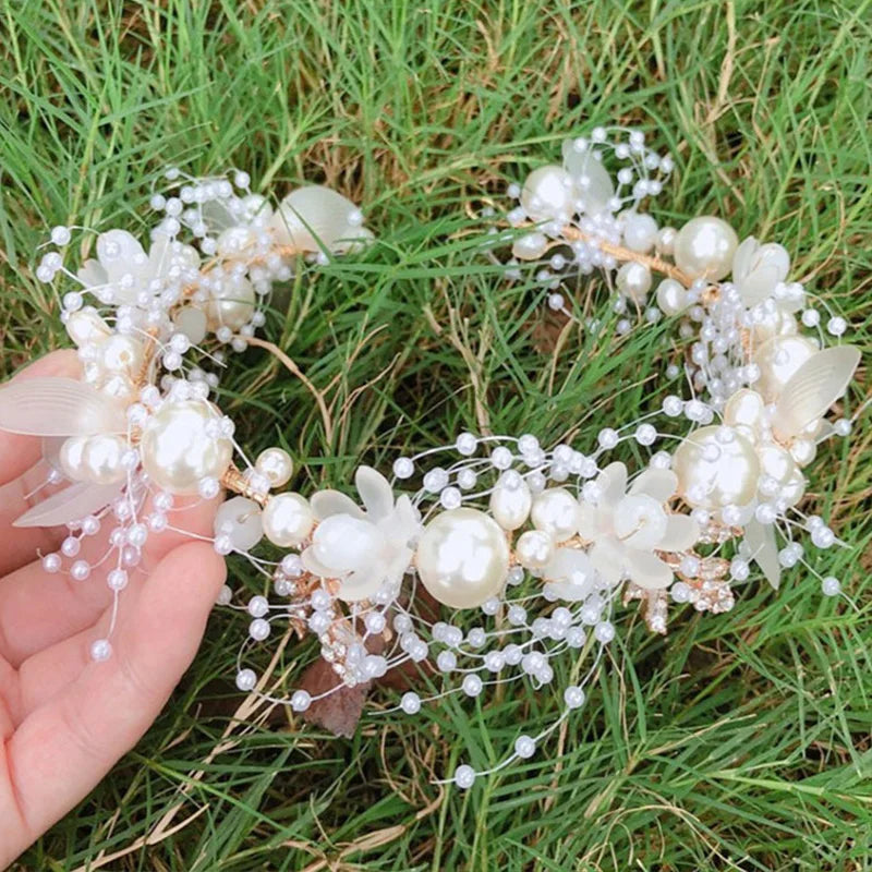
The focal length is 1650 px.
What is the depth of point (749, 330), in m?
0.31
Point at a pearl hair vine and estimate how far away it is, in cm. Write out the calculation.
Pixel: (574, 504)
Endpoints: (313, 716), (787, 275)
Apparent span = √((787 − 313)² + (716 − 275)²) = 647 px
Physical span ≈ 11.3 cm
Depth = focal length × physical span ÷ apparent span = 1650 × 11.3 ÷ 647 = 28.8 cm
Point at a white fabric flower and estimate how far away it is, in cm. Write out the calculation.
Pixel: (362, 536)
Endpoints: (338, 595), (386, 480)
Apparent span = √((386 − 338)² + (595 − 480)²) = 125 px
Physical span ≈ 2.0 cm
Depth = focal length × physical span ÷ apparent span = 1650 × 2.0 ÷ 125 = 26.4 cm
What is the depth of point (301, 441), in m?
0.31
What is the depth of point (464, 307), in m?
0.33
